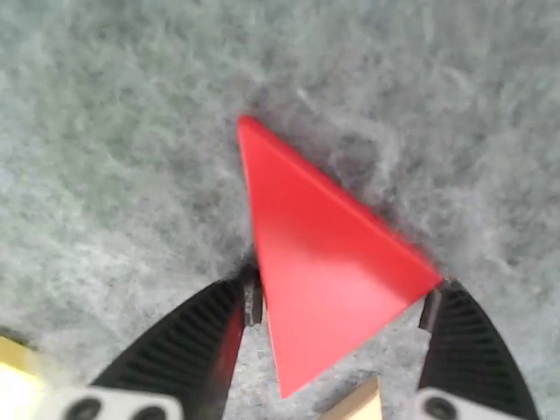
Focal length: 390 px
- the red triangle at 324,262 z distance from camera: 0.107 m.
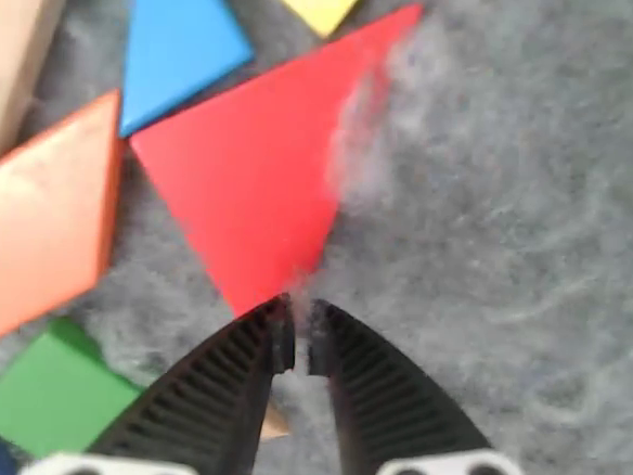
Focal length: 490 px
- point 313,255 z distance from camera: 0.129 m.
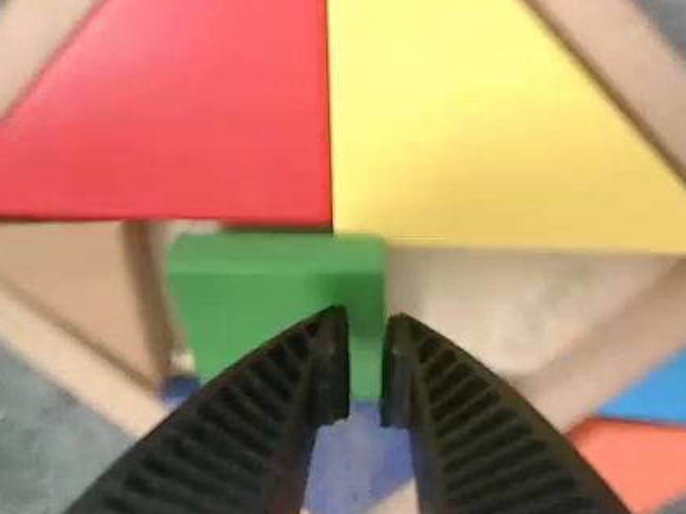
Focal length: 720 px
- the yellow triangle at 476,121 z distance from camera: 0.114 m.
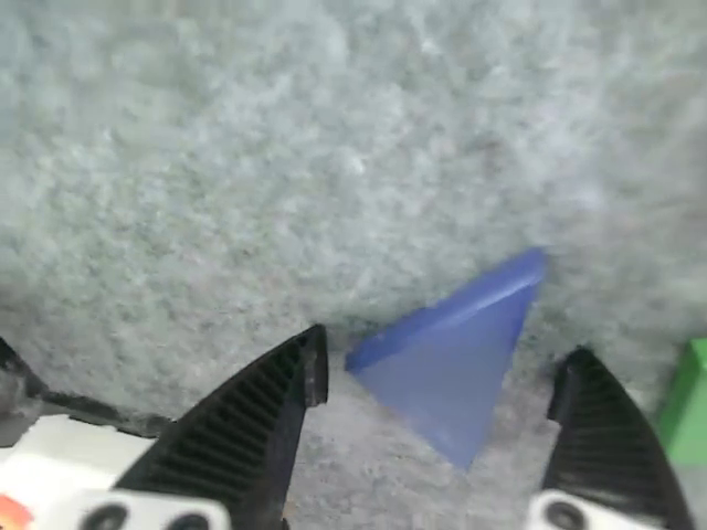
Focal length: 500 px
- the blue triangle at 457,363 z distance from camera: 0.111 m.
